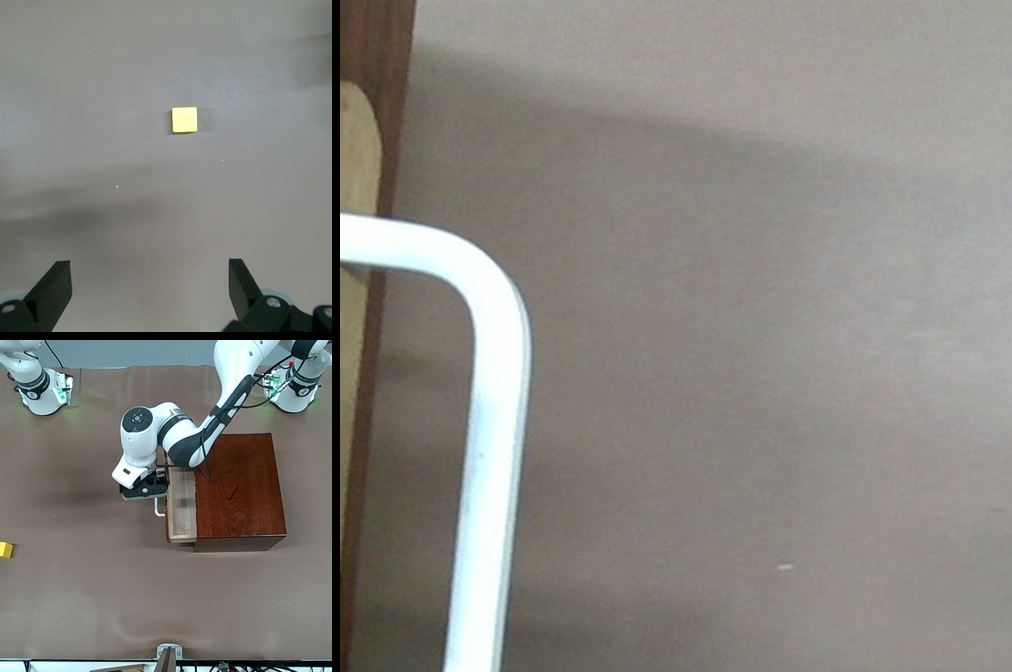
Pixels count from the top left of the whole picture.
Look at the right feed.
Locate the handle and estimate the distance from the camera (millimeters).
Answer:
(488, 540), 134 millimeters

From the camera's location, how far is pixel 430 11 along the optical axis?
0.295 m

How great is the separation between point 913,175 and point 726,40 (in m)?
0.077

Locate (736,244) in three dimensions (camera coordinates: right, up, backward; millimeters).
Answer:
(21, 30, -287)

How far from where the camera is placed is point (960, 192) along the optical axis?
11.28 inches

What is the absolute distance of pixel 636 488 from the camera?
0.928 feet

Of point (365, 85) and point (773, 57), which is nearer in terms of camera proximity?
point (365, 85)

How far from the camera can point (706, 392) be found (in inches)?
11.19

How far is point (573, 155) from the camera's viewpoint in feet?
0.953

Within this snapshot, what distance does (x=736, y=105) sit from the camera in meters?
0.290

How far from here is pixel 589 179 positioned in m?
0.290

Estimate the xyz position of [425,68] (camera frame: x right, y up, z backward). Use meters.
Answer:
(-0.081, 0.087, -0.294)

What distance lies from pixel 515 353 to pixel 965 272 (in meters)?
0.196

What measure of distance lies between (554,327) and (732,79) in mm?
102

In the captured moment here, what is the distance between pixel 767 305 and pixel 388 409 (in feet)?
0.428

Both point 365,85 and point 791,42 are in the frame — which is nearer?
point 365,85

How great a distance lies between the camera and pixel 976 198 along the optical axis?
286mm

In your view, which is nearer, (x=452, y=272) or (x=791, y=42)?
(x=452, y=272)
